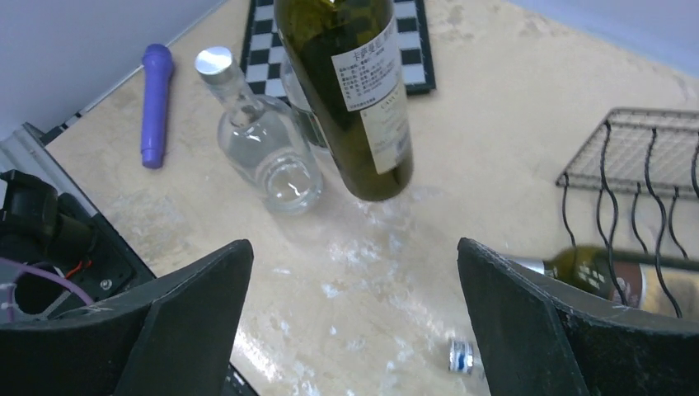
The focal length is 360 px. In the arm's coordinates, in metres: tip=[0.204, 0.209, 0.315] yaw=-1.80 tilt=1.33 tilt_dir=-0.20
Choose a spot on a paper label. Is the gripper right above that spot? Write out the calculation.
Paper label: at (368, 66)
Spot straight below the gripper: (390, 353)
Offset right in the image ≈ 0.008 m (measured in the arm's xy plane; from this camera angle, the point appears left of the landing spot)
Offset up in the image ≈ 0.133 m
Image right, in the arm's axes = (cos(yaw), sin(yaw)) = (cos(-1.80), sin(-1.80)) = (-0.227, -0.974)
Image up, in the arm's axes = (-sin(yaw), cos(yaw)) = (0.974, -0.227)
Move = offset right · image right + offset up · image up = 0.008 · (-0.227, -0.974) + 0.133 · (0.974, -0.227) = (0.128, -0.038) m
New position = tip + move = (0.204, 0.209) + (0.128, -0.038) = (0.332, 0.171) m
Distance to move = √(0.128² + (-0.038)²) = 0.134 m
Lined up (within 0.02 m)? 0.134 ≥ 0.02, so no
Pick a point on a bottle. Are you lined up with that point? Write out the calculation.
Bottle: at (338, 35)
Spot straight below the gripper: (390, 353)
Offset right in the image ≈ -0.006 m
Offset up in the image ≈ 0.136 m
Image right, in the arm's axes = (cos(yaw), sin(yaw)) = (cos(-1.80), sin(-1.80)) = (-0.227, -0.974)
Image up, in the arm's axes = (-sin(yaw), cos(yaw)) = (0.974, -0.227)
Move = offset right · image right + offset up · image up = -0.006 · (-0.227, -0.974) + 0.136 · (0.974, -0.227) = (0.134, -0.025) m
New position = tip + move = (0.204, 0.209) + (0.134, -0.025) = (0.338, 0.184) m
Distance to move = √(0.134² + (-0.025)²) = 0.136 m
Lined up (within 0.02 m)? 0.136 ≥ 0.02, so no
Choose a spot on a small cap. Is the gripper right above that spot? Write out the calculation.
Small cap: at (214, 62)
Spot straight below the gripper: (390, 353)
Offset right in the image ≈ -0.122 m
Offset up in the image ≈ 0.198 m
Image right, in the arm's axes = (cos(yaw), sin(yaw)) = (cos(-1.80), sin(-1.80)) = (-0.227, -0.974)
Image up, in the arm's axes = (-sin(yaw), cos(yaw)) = (0.974, -0.227)
Move = offset right · image right + offset up · image up = -0.122 · (-0.227, -0.974) + 0.198 · (0.974, -0.227) = (0.221, 0.074) m
New position = tip + move = (0.204, 0.209) + (0.221, 0.074) = (0.425, 0.283) m
Distance to move = √(0.221² + 0.074²) = 0.233 m
Lined up (within 0.02 m)? 0.233 ≥ 0.02, so no
